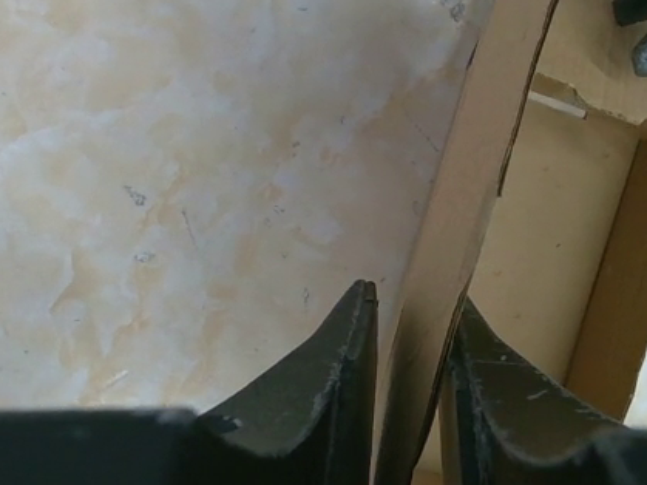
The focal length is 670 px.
Checking: how far is pixel [54, 326] from my camera right now? Use a full sentence.

Relative to the camera, pixel [54, 326] sits at a depth of 28 cm.

Camera distance of pixel [8, 113]? Use a full sentence.

The depth of pixel [8, 113] is 27 cm.

At what distance from the camera does pixel [487, 397] appear? Use a full sentence.

The distance between the camera and pixel [487, 397] comes out to 8 cm.

distance from camera to pixel [502, 428]? Use a full sentence.

Pixel [502, 428] lies at roughly 7 cm from the camera.

Along the viewing direction, how far away is pixel [246, 98]? Use a full sentence.

The distance from the camera to pixel [246, 98] is 28 cm.

How far is pixel [261, 98] from me, looking through this camera? Use a full sentence.

Looking through the camera, pixel [261, 98] is about 28 cm away.

How far is pixel [487, 397] to pixel [54, 326]? Use a full sentence.

Pixel [487, 397] and pixel [54, 326] sit about 24 cm from each other.

